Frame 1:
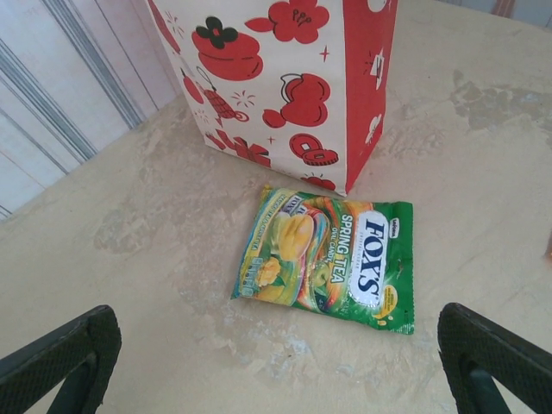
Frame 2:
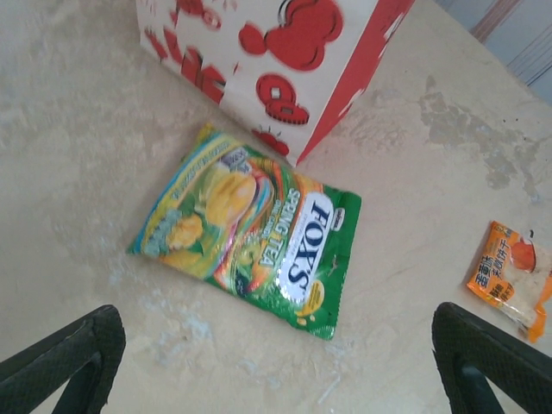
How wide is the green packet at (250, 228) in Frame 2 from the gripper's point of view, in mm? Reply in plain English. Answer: It's about 161 millimetres across.
